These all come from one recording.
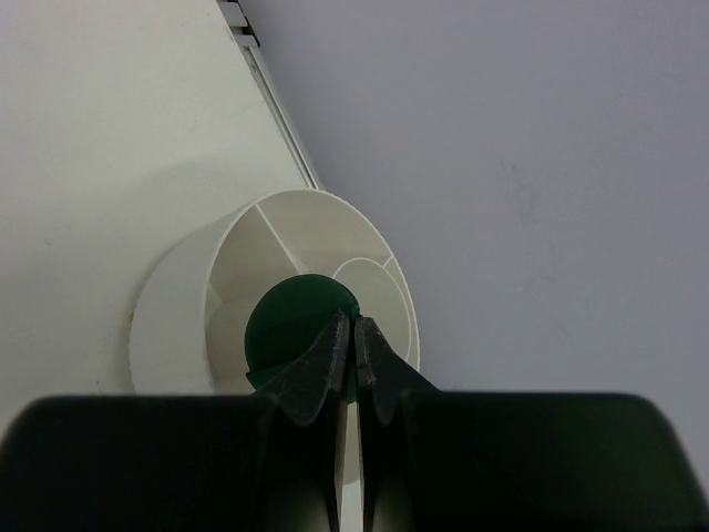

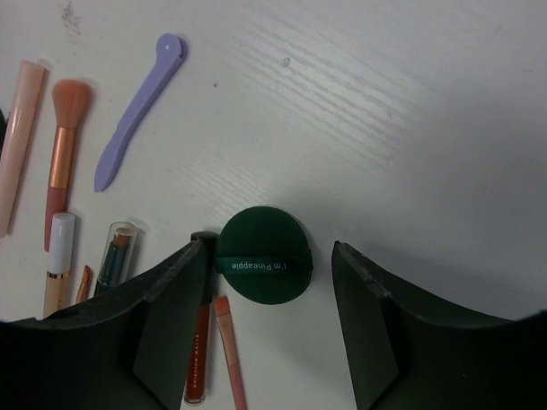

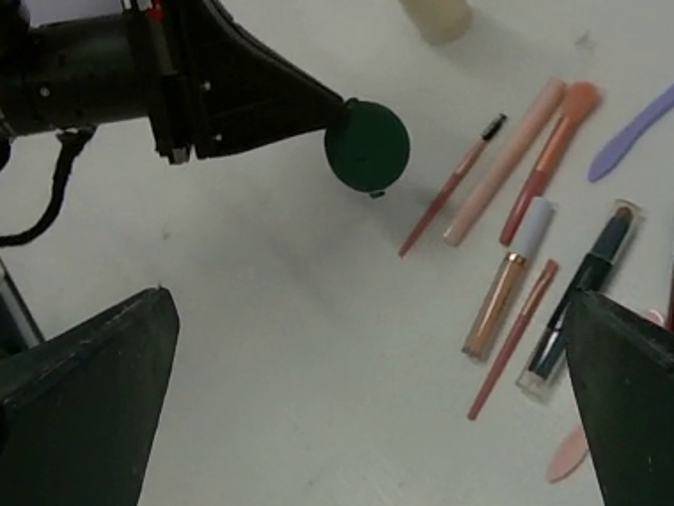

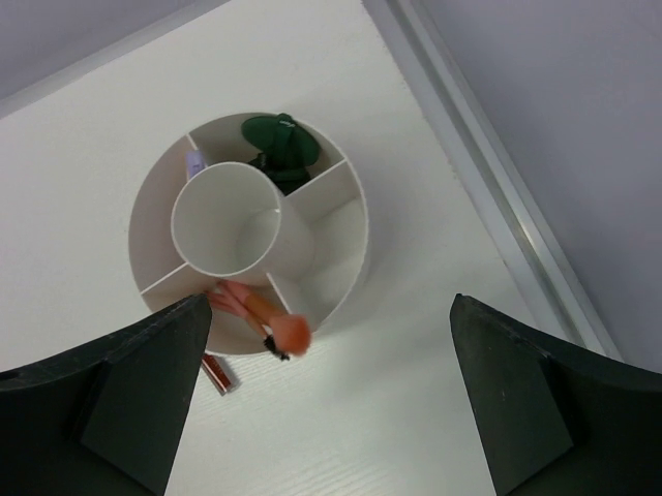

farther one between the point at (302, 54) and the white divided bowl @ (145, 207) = The point at (302, 54)
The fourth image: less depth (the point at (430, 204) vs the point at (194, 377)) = The point at (194, 377)
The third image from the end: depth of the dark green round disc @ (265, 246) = 7 inches
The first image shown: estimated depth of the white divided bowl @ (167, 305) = 7 inches
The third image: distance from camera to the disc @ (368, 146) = 16 inches
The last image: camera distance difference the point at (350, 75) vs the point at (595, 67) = 5 inches
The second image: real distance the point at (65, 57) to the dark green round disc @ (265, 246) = 7 inches
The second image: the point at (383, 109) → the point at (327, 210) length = 2 inches
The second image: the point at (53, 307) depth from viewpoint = 9 inches
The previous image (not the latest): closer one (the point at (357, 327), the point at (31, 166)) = The point at (357, 327)
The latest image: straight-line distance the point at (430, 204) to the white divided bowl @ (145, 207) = 8 inches
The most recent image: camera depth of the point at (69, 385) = 3 inches
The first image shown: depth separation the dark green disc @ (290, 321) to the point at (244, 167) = 7 inches
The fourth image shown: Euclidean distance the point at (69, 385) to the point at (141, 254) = 7 inches
